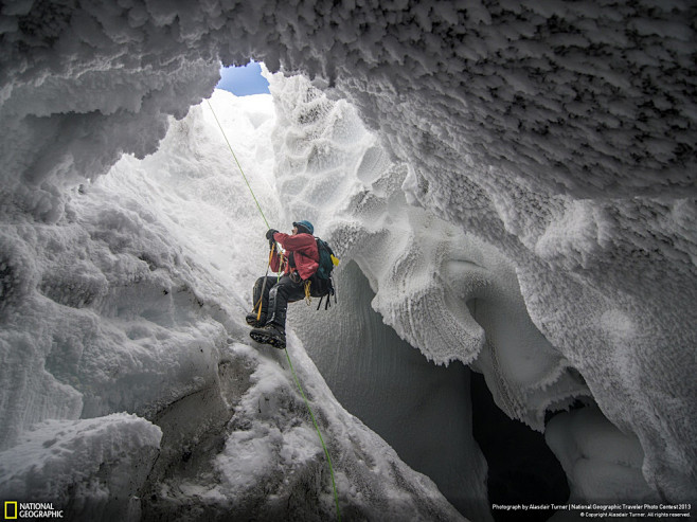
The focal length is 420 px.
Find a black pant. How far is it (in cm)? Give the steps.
Pixel: (276, 298)
Edges: (262, 318), (289, 276)
Size in pixels = √((289 - 262)² + (318 - 276)²) = 50 px
Physical size ≈ 48.9 cm
Distance = focal length · physical size / size in pixels = 420 · 48.9 / 50 = 410.8 cm
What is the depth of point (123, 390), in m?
2.56
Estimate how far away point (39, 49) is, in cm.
167.1
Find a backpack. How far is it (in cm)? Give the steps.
Pixel: (324, 274)
Edges: (324, 240), (324, 308)
Size in pixels = 308 - 240 = 68 px
Physical size ≈ 69.3 cm
Distance = focal length · physical size / size in pixels = 420 · 69.3 / 68 = 428.0 cm
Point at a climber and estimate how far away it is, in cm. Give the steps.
Pixel: (283, 284)
Edges: (261, 342), (305, 221)
Size in pixels = √((305 - 261)² + (342 - 221)²) = 129 px
Physical size ≈ 126.9 cm
Distance = focal length · physical size / size in pixels = 420 · 126.9 / 129 = 413.2 cm
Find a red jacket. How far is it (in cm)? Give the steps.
Pixel: (299, 254)
Edges: (273, 238), (318, 267)
Size in pixels = √((318 - 273)² + (267 - 238)²) = 54 px
Physical size ≈ 52.1 cm
Distance = focal length · physical size / size in pixels = 420 · 52.1 / 54 = 405.2 cm
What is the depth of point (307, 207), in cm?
558.8
